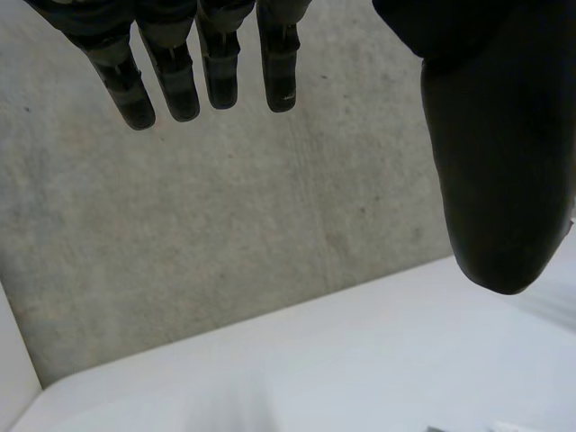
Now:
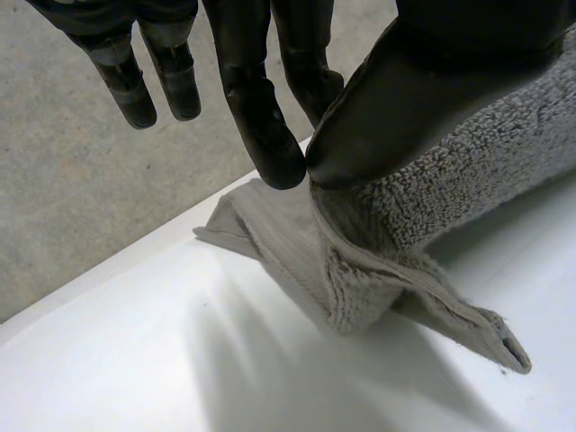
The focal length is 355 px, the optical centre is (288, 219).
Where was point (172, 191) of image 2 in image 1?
[234, 301]
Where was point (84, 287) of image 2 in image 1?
[135, 377]
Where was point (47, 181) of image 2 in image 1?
[138, 270]
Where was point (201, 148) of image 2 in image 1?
[270, 270]
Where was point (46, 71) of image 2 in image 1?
[168, 186]
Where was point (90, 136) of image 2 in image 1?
[183, 241]
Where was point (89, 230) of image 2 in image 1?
[156, 318]
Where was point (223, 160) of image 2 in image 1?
[287, 285]
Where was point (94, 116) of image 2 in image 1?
[192, 226]
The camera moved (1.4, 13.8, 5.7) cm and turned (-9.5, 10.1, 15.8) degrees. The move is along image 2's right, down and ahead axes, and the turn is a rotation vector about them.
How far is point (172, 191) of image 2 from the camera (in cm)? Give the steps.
In image 1: (234, 301)
Lens distortion: small
With the camera's turn undone = (234, 301) rotated by (9.5, -10.1, -15.8) degrees = (188, 264)
Parallax in y = 264 - 191 = 73 px
Pixels from centre = 264 - 219 = 45 px
Depth = (focal length × move down - pixels from centre × move ahead) / parallax = (355 × 13.8 - 45 × 5.7) / 73 = (4899 - 256.5) / 73 = 4642.5 / 73 = 63.6 cm
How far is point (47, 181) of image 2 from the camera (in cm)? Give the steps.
In image 1: (138, 270)
Lens distortion: small
With the camera's turn undone = (138, 270) rotated by (9.5, -10.1, -15.8) degrees = (76, 264)
Parallax in y = 264 - 181 = 83 px
Pixels from centre = 264 - 219 = 45 px
Depth = (focal length × move down - pixels from centre × move ahead) / parallax = (355 × 13.8 - 45 × 5.7) / 83 = (4899 - 256.5) / 83 = 4642.5 / 83 = 55.9 cm
